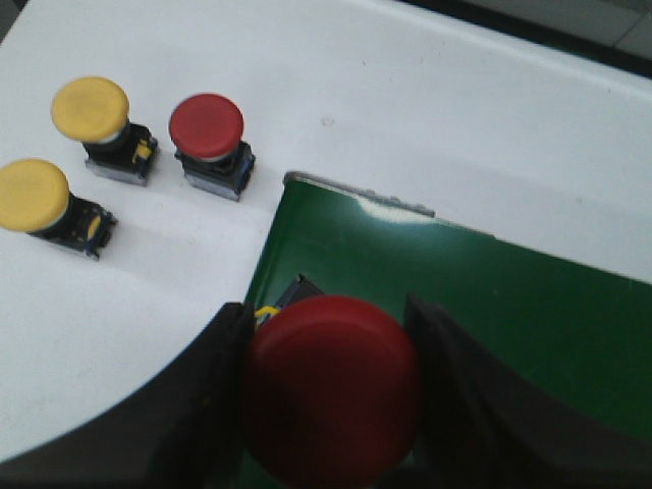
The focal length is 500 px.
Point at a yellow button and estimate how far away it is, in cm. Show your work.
Position in the image: (35, 191)
Edges: (34, 159), (34, 230)
Size in pixels = 230 - 159 = 71 px
Real size ~ 3.6 cm
Depth = focal length * real size / size in pixels = 500 * 3.6 / 71 = 25.4 cm
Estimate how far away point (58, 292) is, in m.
0.304
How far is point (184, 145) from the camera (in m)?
0.258
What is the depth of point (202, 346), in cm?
9.9
